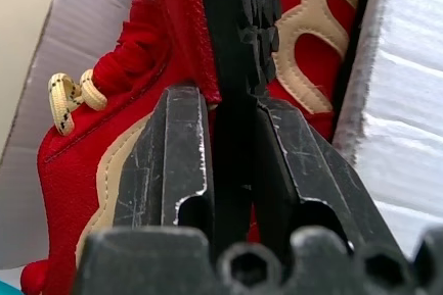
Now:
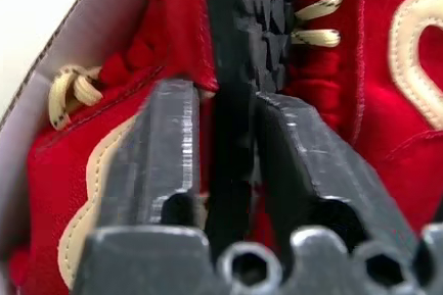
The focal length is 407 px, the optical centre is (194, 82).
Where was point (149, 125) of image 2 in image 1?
on the gripper
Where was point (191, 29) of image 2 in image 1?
moved
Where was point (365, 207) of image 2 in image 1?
on the gripper
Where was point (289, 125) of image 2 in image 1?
on the gripper
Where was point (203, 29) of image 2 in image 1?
moved
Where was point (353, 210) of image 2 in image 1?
on the gripper
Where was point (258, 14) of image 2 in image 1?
on the gripper
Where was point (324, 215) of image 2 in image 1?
on the gripper
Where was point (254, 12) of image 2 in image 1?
on the gripper
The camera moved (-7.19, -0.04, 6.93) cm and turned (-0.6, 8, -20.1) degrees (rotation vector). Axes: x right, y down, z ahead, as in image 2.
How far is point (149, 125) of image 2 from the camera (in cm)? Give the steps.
In image 1: it moves with the camera, so can't triangulate
Depth by eye ~ 7.4 cm
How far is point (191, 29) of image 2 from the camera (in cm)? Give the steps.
In image 1: it moved, so can't triangulate
Depth by eye ~ 9.7 cm
